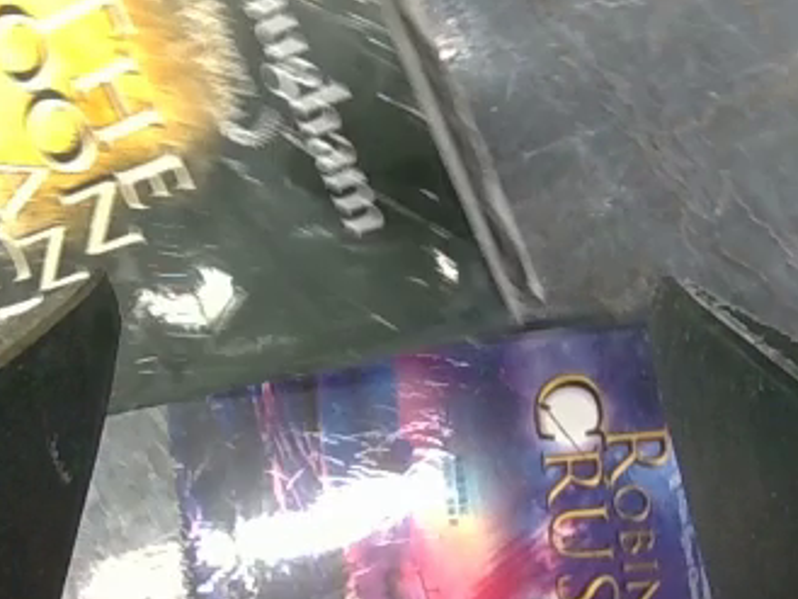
1. With x set to the galaxy book at pixel (425, 561)'s center column, would img[:, :x] contain the black-and-gold book at pixel (40, 73)'s center?
A) yes
B) no
A
2. With x increasing rightward, is the step dx from the black-and-gold book at pixel (40, 73) to the image centre positive?
A) yes
B) no
A
